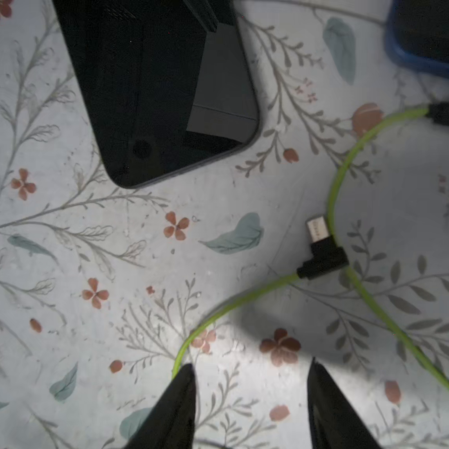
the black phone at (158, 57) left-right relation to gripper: left
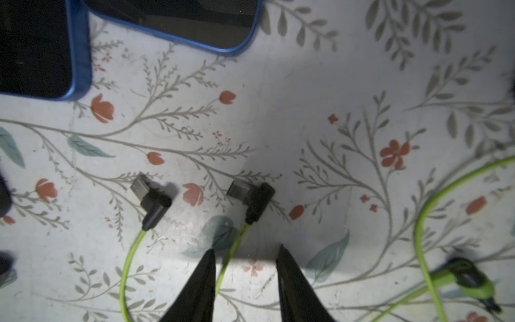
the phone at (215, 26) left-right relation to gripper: left
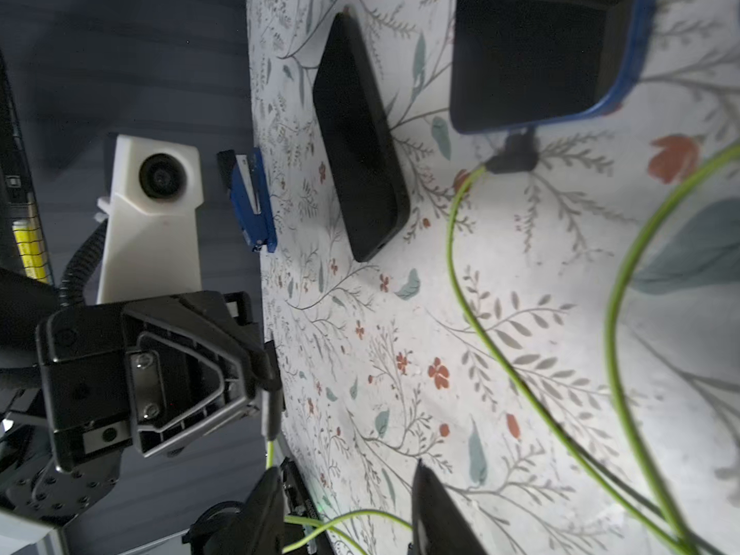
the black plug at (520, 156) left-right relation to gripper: right
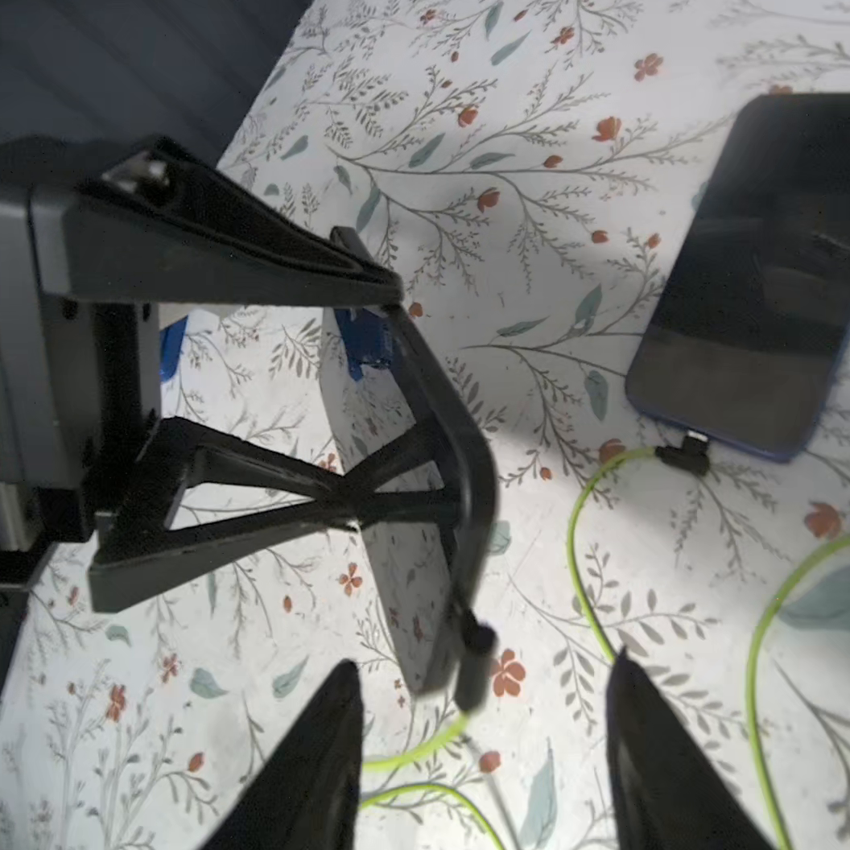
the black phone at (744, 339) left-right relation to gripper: right
